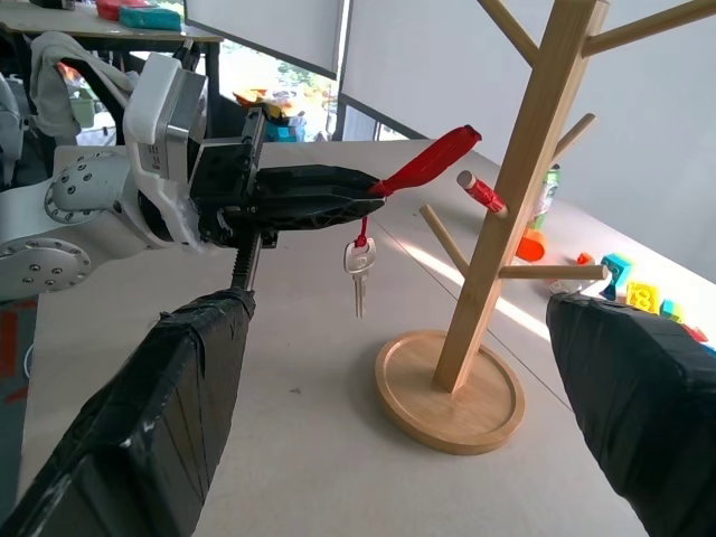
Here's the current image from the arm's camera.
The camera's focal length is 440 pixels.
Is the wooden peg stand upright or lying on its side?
It is upright.

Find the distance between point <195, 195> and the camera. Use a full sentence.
The camera is separated from point <195, 195> by 9.6 inches.

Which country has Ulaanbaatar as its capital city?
Ulaanbaatar is the capital of Mongolia.

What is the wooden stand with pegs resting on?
The wooden stand is resting on a pale tabletop.

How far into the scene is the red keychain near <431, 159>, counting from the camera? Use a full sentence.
The camera is separated from the red keychain near <431, 159> by 9.1 inches.

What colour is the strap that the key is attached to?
The strap attached to the key is red.

